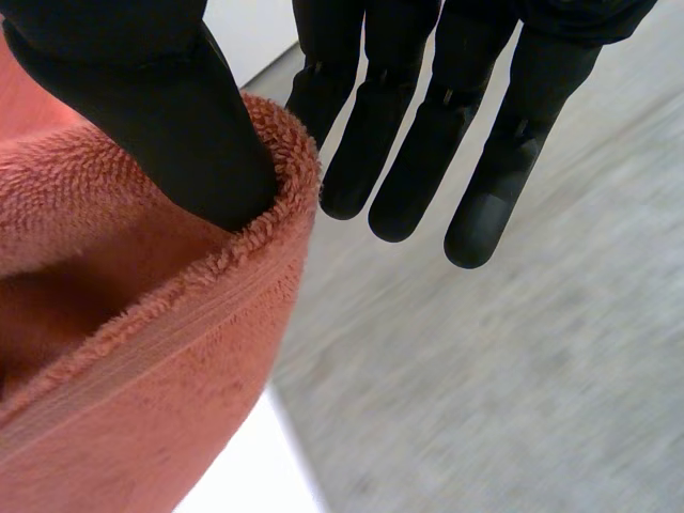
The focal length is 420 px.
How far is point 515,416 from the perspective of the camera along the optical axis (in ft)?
1.718

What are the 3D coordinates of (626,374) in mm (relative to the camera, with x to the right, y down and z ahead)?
(340, 143, 491)

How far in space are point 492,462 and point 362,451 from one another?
177 mm

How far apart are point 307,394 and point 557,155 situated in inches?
19.34

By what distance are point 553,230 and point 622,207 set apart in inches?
3.31

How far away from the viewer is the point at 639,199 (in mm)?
519

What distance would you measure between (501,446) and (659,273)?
11.15 inches

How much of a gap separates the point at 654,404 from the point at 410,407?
28.5 centimetres

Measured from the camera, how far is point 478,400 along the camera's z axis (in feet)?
1.783

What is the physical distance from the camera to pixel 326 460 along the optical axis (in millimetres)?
603

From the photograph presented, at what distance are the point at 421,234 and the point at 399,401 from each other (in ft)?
0.777

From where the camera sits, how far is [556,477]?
0.496 meters

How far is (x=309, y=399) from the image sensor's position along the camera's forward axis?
0.630 metres

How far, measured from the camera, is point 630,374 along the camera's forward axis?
1.607 feet

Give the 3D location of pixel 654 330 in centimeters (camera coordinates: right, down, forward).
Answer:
(37.0, 9.1, 48.8)

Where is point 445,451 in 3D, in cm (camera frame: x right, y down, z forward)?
(14.3, 26.5, 55.9)

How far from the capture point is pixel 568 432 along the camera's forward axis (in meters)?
0.499

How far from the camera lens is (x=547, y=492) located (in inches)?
19.59
